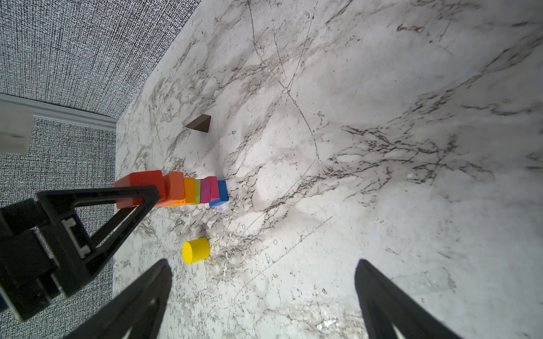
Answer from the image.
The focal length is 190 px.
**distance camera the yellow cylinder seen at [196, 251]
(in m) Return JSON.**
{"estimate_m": 0.281}

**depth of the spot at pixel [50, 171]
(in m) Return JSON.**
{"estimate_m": 0.633}

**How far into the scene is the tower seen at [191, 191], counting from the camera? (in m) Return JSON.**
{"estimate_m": 0.221}

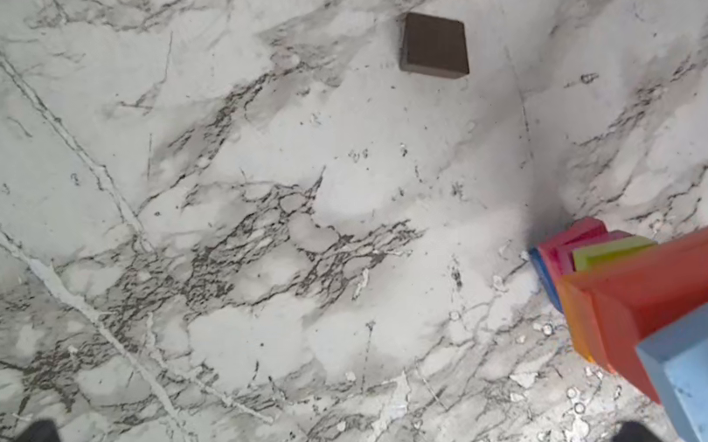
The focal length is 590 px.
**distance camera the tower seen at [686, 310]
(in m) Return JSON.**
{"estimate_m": 0.185}

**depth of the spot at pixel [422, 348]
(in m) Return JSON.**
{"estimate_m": 0.309}

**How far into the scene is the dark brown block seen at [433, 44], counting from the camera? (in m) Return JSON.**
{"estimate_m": 0.272}

